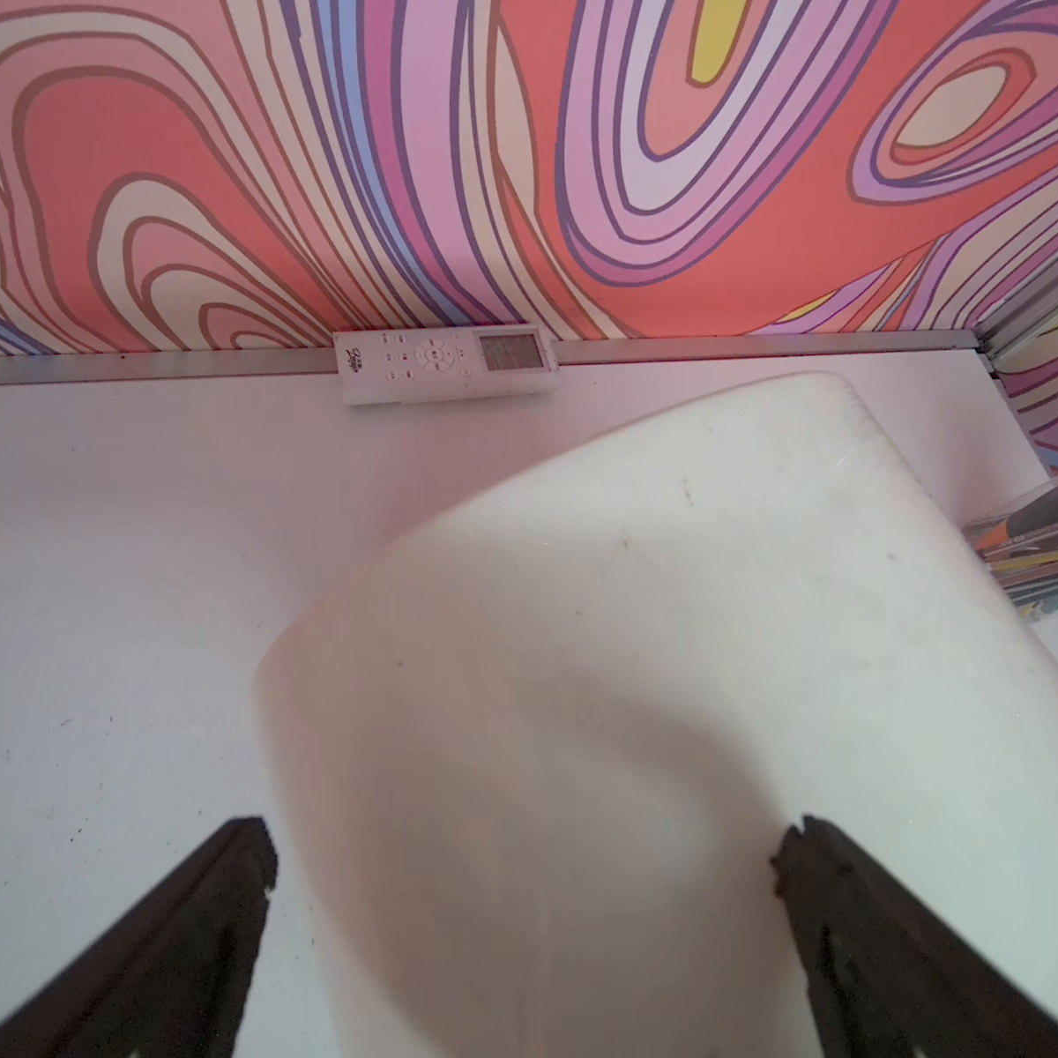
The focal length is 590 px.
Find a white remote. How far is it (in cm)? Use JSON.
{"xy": [445, 361], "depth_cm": 40.7}
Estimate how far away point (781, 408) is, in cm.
13.9
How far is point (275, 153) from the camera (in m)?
0.32
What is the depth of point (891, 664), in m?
0.12
